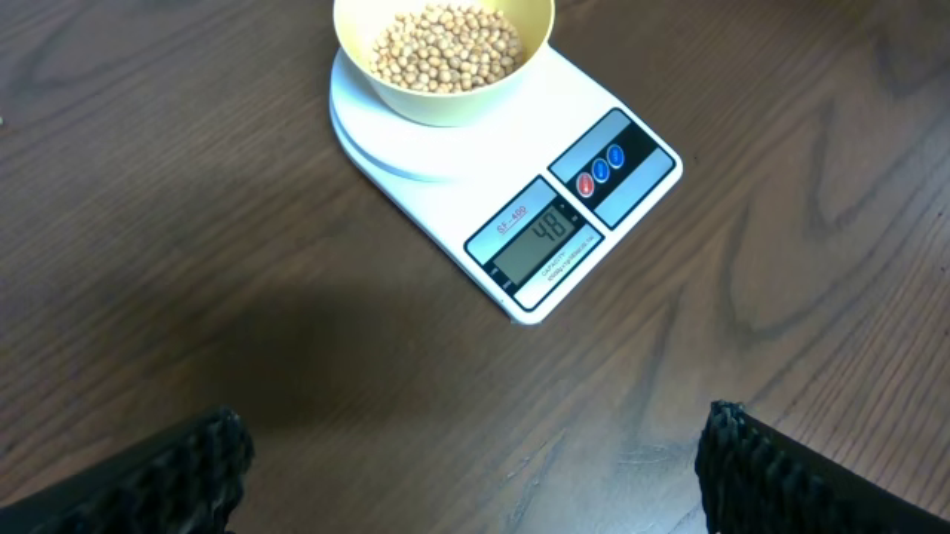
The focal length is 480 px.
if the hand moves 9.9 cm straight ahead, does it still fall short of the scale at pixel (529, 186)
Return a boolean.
True
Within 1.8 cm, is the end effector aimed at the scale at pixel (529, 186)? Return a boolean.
False
